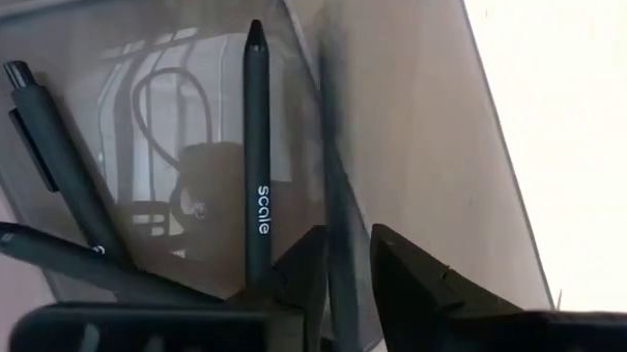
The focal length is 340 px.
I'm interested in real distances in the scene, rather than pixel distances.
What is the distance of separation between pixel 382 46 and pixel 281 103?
0.179 feet

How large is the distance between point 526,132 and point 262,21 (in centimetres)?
14.3

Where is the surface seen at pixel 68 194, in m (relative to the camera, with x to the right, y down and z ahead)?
(-0.086, 0.006, 0.117)

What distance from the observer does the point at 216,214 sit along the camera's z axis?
0.14m

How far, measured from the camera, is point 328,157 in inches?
5.80

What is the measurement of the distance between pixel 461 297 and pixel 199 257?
104 mm

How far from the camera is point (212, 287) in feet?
0.44

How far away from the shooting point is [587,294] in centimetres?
18.4

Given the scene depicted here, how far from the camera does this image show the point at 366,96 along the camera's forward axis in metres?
0.15

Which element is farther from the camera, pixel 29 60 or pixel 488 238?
pixel 488 238

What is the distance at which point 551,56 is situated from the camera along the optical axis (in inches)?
6.98

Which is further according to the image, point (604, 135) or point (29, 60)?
point (604, 135)

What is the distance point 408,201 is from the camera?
0.16m

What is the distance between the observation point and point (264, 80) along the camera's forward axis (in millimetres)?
128

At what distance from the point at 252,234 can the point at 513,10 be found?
17.1 centimetres

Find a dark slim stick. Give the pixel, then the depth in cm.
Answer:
[336,212], 14.8 cm

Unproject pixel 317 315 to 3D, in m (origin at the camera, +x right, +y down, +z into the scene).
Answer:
(0.001, 0.031, 0.075)
